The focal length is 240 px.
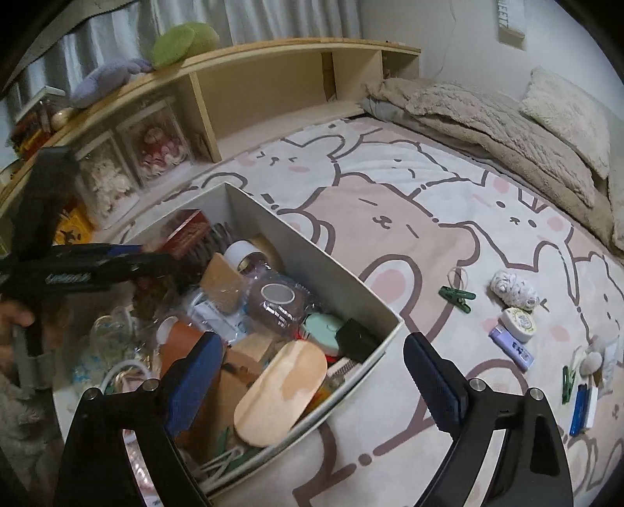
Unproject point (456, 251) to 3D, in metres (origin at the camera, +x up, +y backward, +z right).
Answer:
(0.027, -0.335, 0.227)

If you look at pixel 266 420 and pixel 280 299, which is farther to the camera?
pixel 280 299

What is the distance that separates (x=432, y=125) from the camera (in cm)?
57.2

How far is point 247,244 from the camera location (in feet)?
0.824

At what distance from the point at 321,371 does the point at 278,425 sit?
5.0 cm

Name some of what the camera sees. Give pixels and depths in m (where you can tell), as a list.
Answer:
- green clip [456, 297]: 0.271 m
- black case [355, 339]: 0.185 m
- blue lighter [578, 409]
- round tin [518, 319]: 0.223 m
- container [320, 257]: 0.201 m
- red pack [187, 230]: 0.182 m

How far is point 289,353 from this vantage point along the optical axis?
6.42 inches

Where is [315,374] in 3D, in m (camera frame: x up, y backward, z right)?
(-0.075, -0.160, 0.001)

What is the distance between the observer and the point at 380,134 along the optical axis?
1.977 ft

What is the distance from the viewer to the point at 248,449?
0.137 meters

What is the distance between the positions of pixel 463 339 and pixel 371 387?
12.9 cm

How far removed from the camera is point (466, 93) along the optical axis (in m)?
0.478

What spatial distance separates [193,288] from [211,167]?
1.264 ft

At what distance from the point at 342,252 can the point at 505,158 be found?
0.570 meters

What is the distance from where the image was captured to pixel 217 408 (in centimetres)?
14.6

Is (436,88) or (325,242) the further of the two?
(436,88)

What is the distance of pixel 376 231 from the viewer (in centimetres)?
37.4
